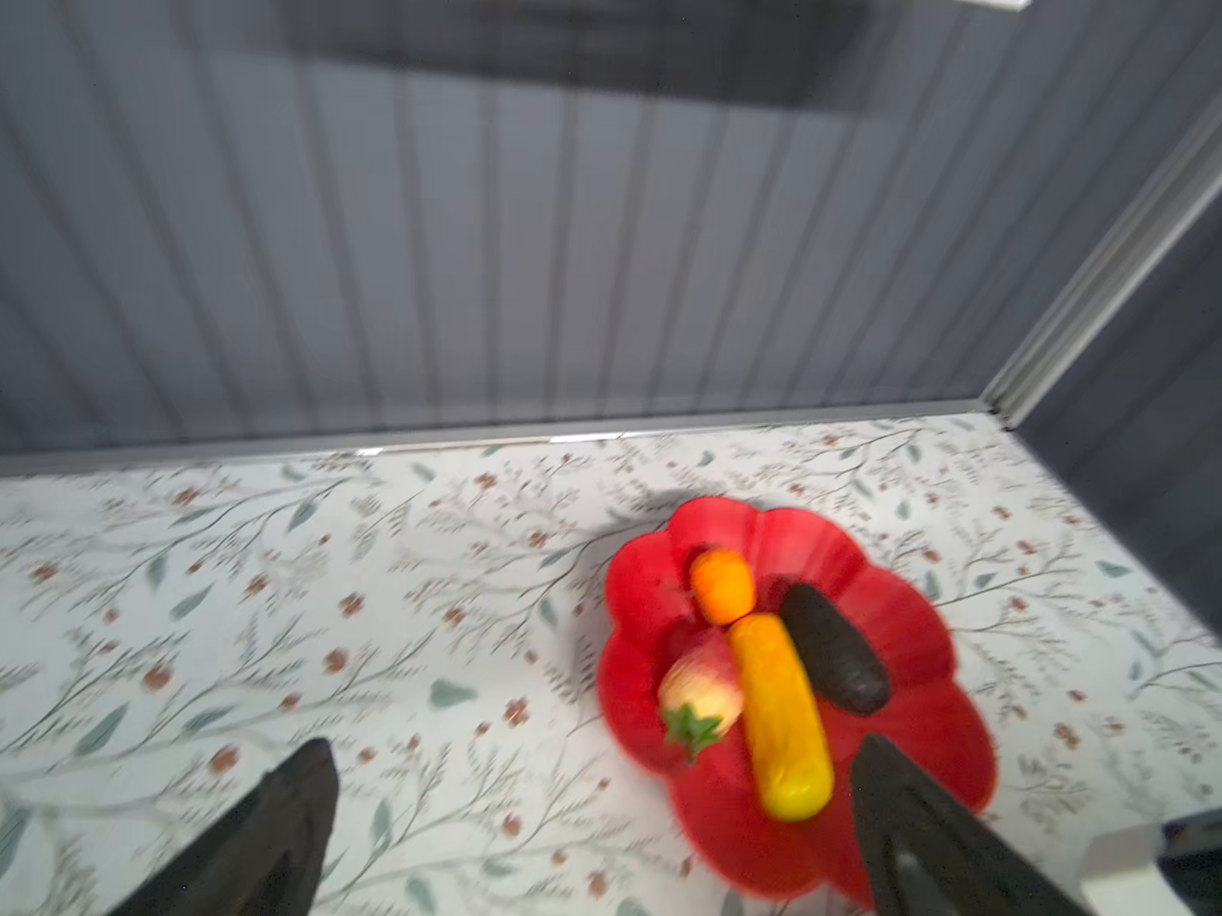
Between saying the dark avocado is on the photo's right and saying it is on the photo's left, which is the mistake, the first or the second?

the second

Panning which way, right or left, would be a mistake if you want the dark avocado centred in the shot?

left

